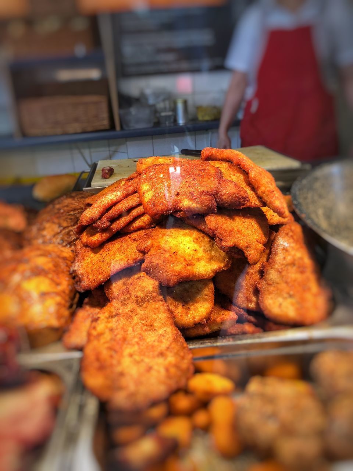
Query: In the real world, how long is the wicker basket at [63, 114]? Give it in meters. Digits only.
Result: 0.40
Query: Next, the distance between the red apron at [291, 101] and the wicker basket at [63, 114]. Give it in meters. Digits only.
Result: 1.06
